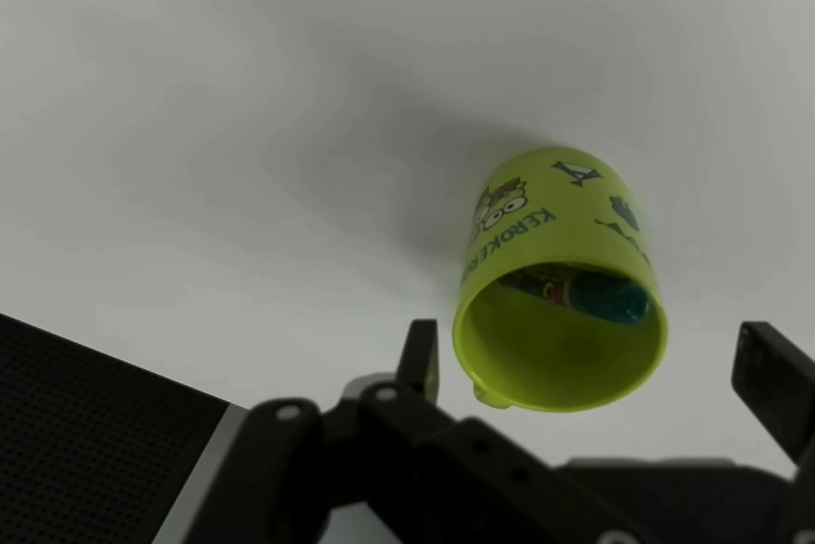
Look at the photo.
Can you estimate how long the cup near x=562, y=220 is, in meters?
0.121m.

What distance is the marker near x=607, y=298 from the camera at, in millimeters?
198mm.

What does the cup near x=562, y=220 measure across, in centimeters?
7.5cm.

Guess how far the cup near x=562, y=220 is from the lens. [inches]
8.4in.

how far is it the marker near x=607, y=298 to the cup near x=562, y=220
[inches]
1.4in.

